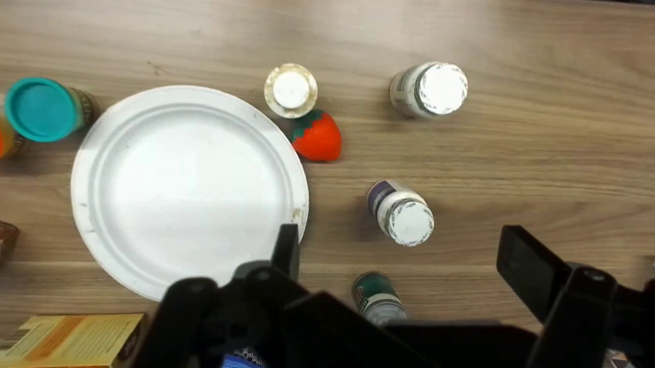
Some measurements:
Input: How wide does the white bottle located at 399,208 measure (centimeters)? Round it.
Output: That'd be about 4 cm.
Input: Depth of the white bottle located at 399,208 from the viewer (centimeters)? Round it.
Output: Its depth is about 31 cm.
